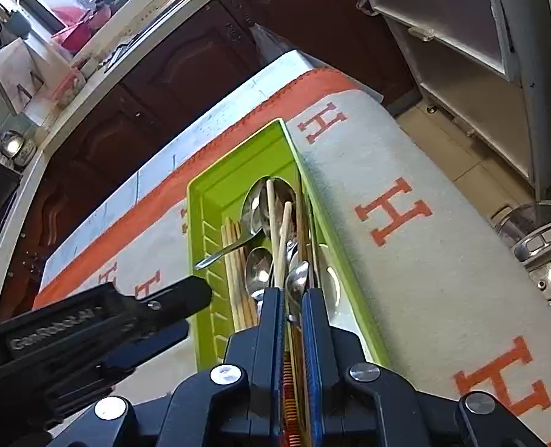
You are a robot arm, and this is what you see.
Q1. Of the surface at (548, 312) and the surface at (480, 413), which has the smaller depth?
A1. Going with the surface at (480, 413).

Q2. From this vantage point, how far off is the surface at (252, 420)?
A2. I'd estimate 7.1 cm.

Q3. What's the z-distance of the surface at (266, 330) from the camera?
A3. The depth is 9.9 cm.

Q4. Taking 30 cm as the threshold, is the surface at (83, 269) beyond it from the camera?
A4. Yes

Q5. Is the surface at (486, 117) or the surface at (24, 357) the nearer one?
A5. That's the surface at (24, 357).

